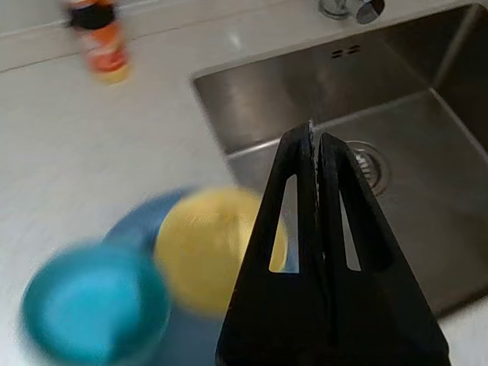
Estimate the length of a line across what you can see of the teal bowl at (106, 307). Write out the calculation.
Actual span ≈ 12.1 cm
Edge pixels: (26, 291), (168, 320)
Span in the image = sqrt((168 - 26)^2 + (320 - 291)^2) = 145 px
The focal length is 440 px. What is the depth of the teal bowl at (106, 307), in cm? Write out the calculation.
Distance from the camera = focal length * actual span / span in the image = 440 * 12.1 / 145 = 36.7 cm
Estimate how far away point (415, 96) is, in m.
0.89
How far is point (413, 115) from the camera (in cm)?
88.1
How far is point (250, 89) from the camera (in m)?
0.68
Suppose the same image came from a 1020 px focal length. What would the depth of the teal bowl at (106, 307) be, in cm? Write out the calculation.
Distance from the camera = focal length * actual span / span in the image = 1020 * 12.1 / 145 = 85.1 cm
